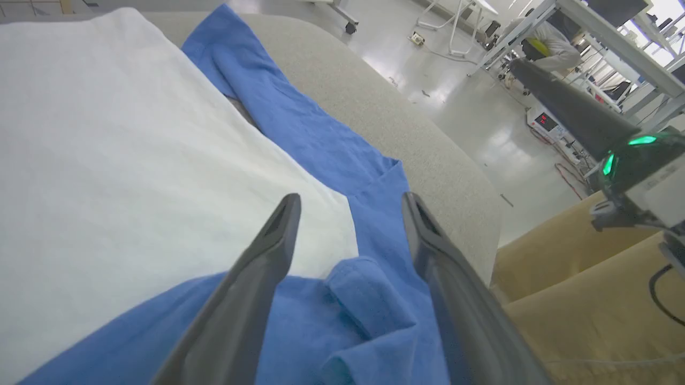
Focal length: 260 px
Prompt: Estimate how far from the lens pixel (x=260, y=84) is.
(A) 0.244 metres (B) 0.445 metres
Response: (A)

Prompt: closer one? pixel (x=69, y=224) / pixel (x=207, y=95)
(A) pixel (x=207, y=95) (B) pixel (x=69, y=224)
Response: (B)

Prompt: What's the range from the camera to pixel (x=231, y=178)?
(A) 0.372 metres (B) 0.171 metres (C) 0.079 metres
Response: (B)

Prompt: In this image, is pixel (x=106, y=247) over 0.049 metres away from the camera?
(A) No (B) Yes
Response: (B)

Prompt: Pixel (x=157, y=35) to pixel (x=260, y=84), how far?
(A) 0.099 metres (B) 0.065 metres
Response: (A)

